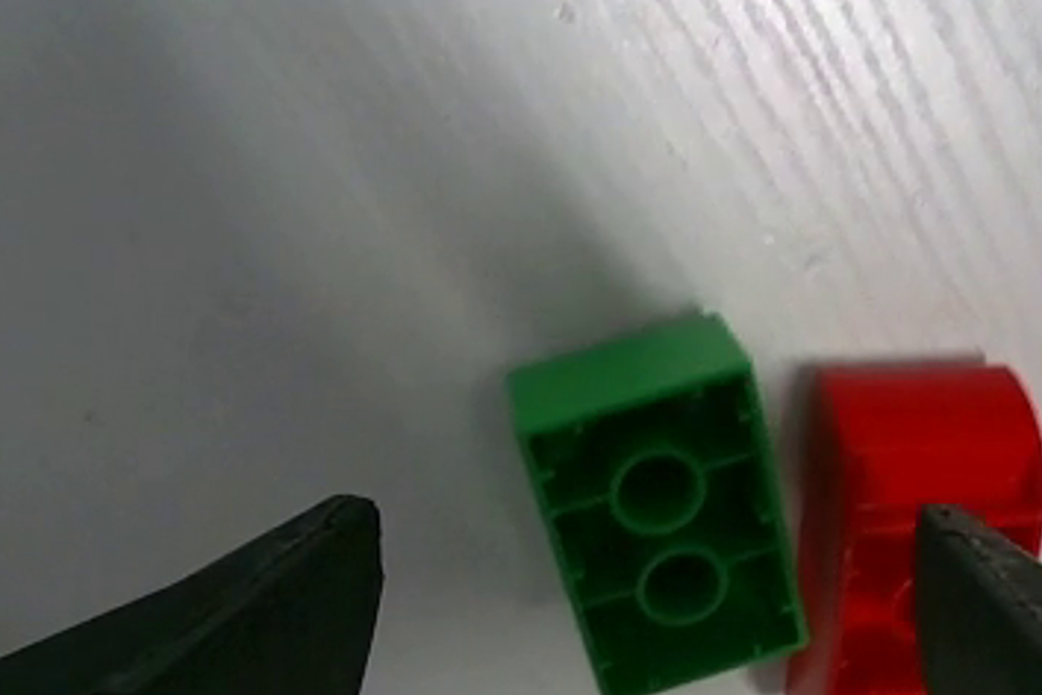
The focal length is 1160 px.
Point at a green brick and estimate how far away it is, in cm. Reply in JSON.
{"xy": [640, 431], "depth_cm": 15.6}
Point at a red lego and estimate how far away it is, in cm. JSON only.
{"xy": [902, 437], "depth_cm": 16.7}
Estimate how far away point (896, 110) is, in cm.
16.3
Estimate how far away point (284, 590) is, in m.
0.11
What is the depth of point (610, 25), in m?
0.15
